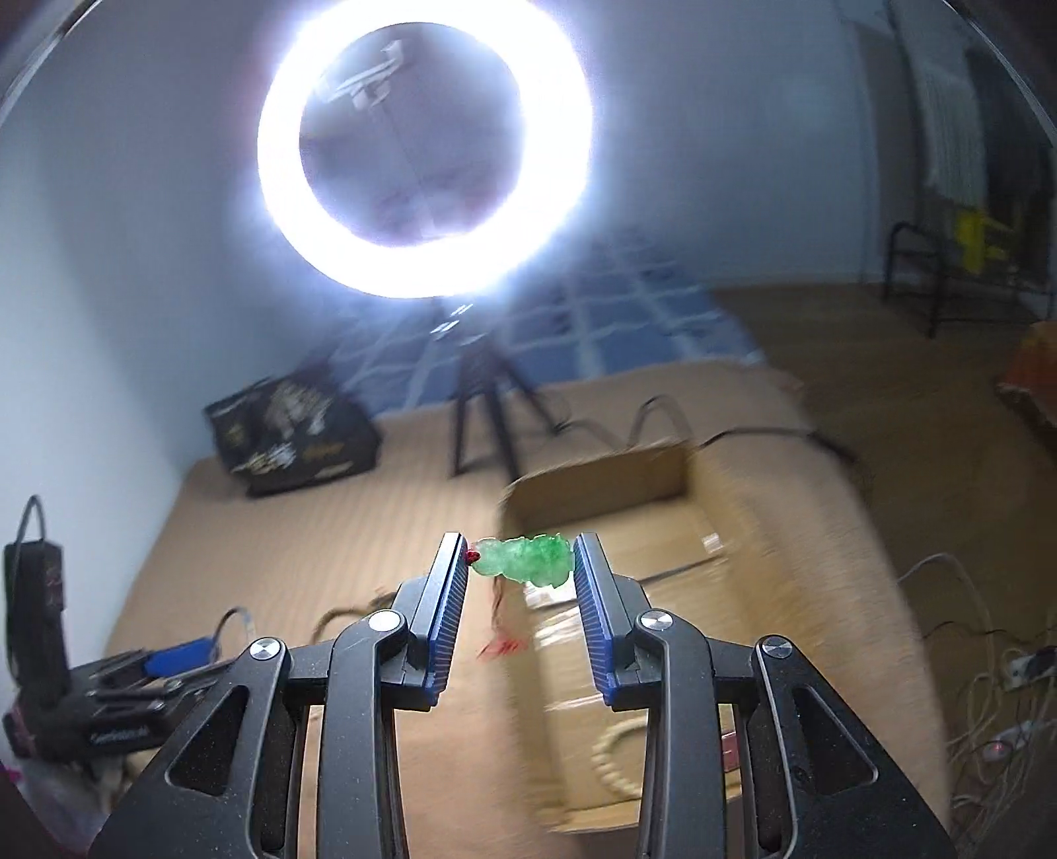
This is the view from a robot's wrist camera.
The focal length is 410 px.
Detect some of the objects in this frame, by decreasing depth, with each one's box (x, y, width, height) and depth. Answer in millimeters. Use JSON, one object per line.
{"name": "black bag", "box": [204, 363, 177, 133], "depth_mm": 455}
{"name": "cardboard box", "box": [499, 445, 255, 387], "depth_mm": 339}
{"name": "black tripod", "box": [452, 334, 108, 148], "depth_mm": 338}

